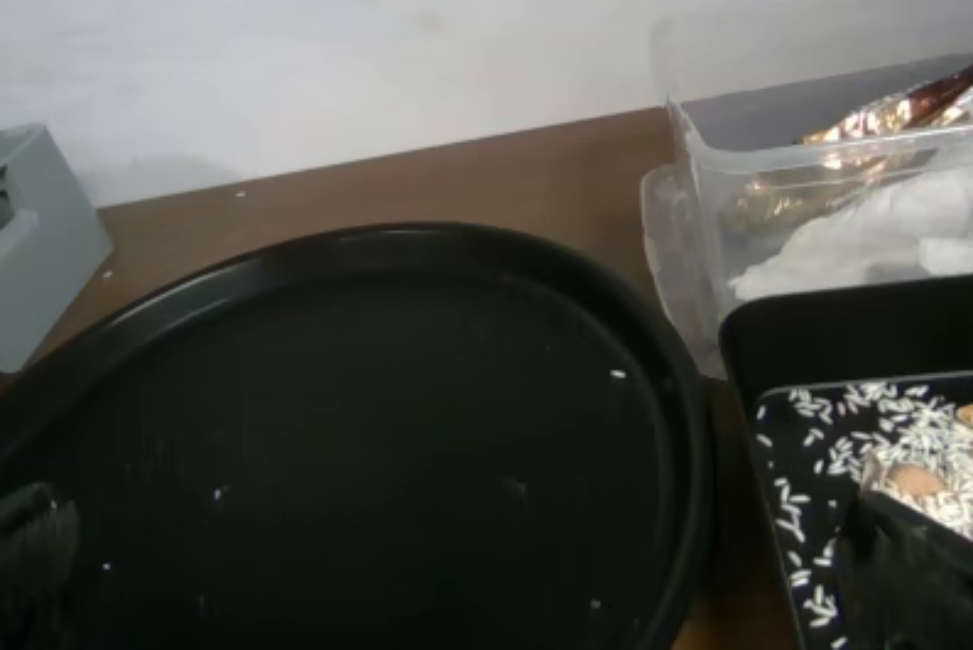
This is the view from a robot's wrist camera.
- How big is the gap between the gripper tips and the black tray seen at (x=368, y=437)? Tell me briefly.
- The gap between the jaw tips and the black tray seen at (x=368, y=437) is about 27cm.
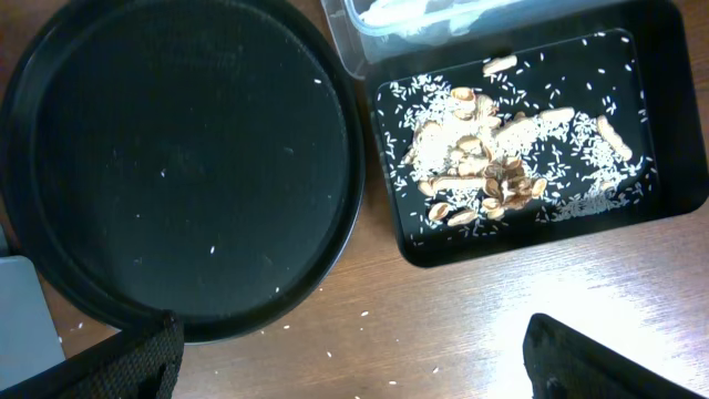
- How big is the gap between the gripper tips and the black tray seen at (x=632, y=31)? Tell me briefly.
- The gap between the jaw tips and the black tray seen at (x=632, y=31) is about 41cm.
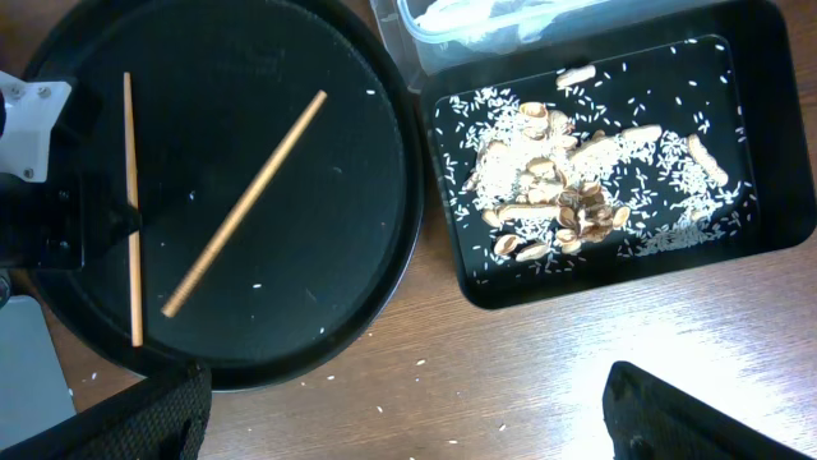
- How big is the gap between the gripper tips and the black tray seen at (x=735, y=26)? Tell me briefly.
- The gap between the jaw tips and the black tray seen at (x=735, y=26) is about 40cm.
